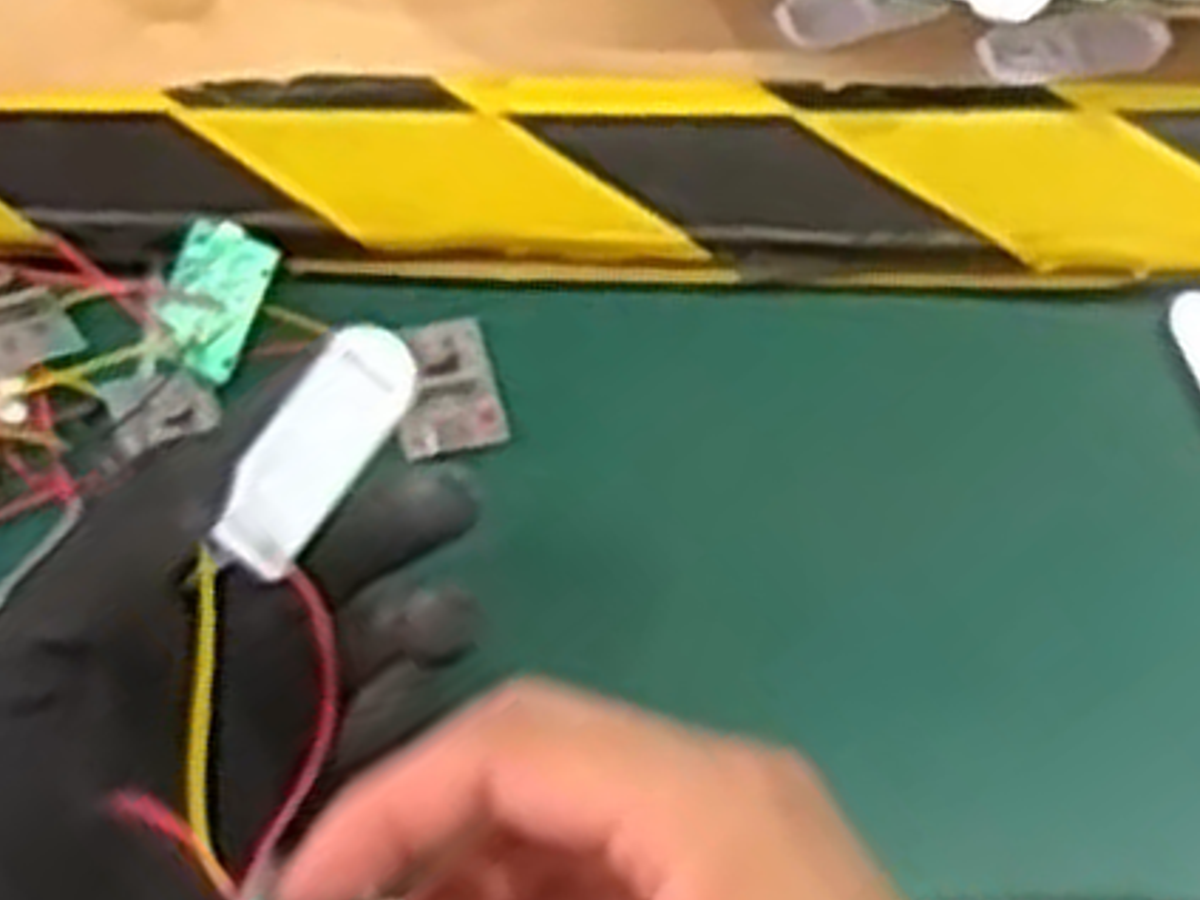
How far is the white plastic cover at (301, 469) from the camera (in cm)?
47.8
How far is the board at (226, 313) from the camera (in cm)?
56.2
